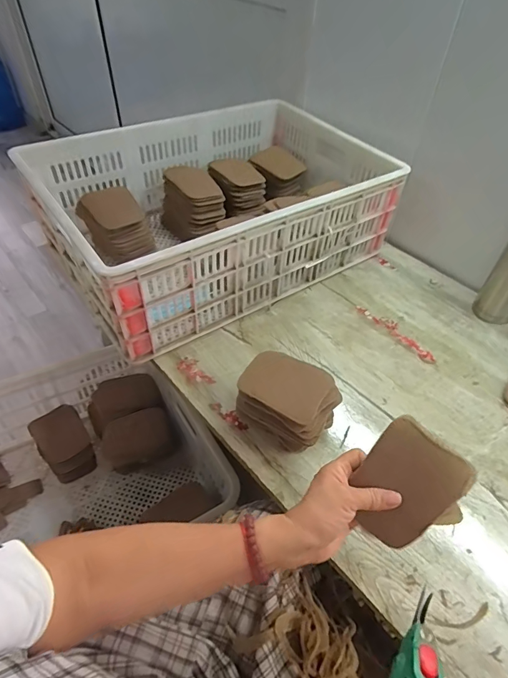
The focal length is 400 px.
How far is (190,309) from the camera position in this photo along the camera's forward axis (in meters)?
0.645

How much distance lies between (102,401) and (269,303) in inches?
17.79

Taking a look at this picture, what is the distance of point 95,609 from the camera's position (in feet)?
1.047

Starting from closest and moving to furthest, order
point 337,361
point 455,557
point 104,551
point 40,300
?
point 104,551 → point 455,557 → point 337,361 → point 40,300

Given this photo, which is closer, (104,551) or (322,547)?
(104,551)

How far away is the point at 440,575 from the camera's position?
1.467 ft

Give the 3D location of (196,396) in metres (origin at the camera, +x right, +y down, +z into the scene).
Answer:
(-0.088, 0.089, 0.613)

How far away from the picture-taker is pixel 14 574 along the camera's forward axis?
257 mm

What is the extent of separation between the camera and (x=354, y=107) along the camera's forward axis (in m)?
0.946

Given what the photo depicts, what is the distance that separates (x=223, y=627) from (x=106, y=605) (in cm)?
18.5

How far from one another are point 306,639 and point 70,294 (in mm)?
1626

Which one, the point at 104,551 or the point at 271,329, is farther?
the point at 271,329

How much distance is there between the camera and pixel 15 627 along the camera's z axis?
0.247 m

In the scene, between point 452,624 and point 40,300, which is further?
point 40,300

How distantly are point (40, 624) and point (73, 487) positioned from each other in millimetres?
642

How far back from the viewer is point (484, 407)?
620mm

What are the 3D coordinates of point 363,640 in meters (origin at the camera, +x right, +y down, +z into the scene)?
(0.136, 0.373, 0.477)

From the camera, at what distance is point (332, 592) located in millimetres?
499

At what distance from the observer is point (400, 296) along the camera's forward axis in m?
0.813

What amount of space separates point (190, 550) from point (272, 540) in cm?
7.5

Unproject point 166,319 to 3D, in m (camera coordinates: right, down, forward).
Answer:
(-0.135, -0.028, 0.630)

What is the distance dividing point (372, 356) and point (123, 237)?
52.1 cm

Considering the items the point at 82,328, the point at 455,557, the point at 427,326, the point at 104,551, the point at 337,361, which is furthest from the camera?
the point at 82,328
